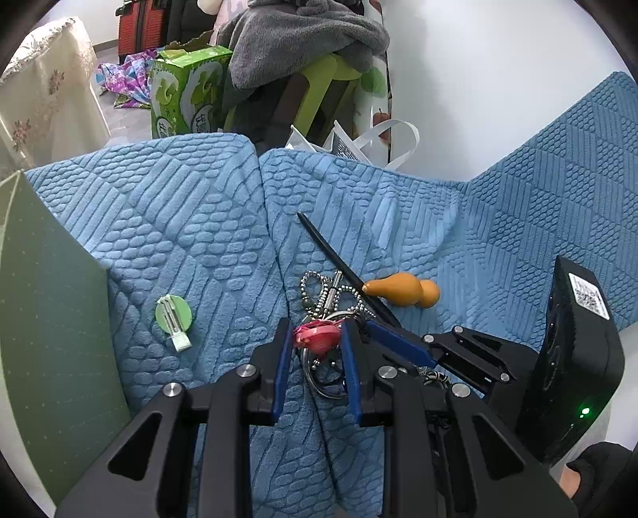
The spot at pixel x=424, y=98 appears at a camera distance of 47.8 centimeters.
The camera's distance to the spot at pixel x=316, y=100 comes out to 45.5 centimeters.
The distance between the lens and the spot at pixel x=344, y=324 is 11.4 centimeters.
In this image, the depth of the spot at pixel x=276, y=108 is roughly 53.7 centimeters.
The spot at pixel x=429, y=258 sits 25.3 centimeters from the camera.
